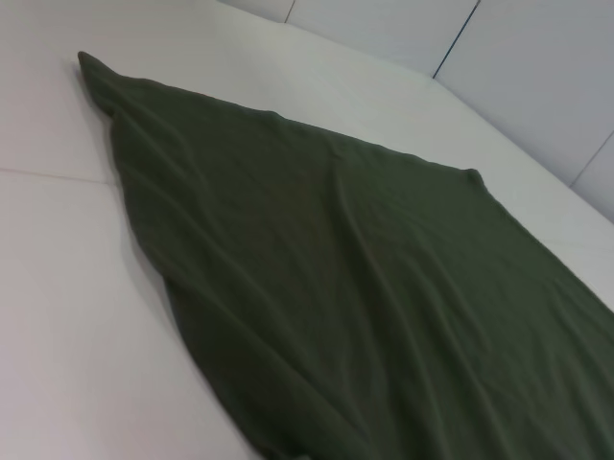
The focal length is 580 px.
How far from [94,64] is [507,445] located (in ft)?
1.410

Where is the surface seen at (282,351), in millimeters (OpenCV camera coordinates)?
(-10, 65, 326)

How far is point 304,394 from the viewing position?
0.957 feet

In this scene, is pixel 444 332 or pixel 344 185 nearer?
pixel 444 332

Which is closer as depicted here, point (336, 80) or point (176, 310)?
point (176, 310)

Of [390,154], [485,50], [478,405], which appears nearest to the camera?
[478,405]

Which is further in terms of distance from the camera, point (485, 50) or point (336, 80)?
point (485, 50)

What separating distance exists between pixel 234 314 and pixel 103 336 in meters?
0.078

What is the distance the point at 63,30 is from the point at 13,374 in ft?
1.392

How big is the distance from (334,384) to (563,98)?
0.937 m

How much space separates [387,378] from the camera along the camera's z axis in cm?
35.1

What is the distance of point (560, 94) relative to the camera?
1069 mm

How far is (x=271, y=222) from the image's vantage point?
0.445 m

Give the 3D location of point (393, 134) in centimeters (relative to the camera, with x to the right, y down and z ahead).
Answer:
(12.6, -13.5, 79.2)

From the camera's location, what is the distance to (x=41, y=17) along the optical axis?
1.864 feet

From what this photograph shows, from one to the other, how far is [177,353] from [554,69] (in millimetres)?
1009

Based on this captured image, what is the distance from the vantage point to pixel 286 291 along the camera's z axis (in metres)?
0.378

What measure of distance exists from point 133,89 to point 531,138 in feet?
2.739

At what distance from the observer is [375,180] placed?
2.005 ft

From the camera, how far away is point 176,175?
0.417m

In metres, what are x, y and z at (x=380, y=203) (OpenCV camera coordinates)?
(0.077, -0.030, 0.568)

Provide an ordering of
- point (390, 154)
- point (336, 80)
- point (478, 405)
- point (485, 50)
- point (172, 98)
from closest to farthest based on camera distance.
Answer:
1. point (478, 405)
2. point (172, 98)
3. point (390, 154)
4. point (336, 80)
5. point (485, 50)

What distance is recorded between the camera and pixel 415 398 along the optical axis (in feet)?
1.120
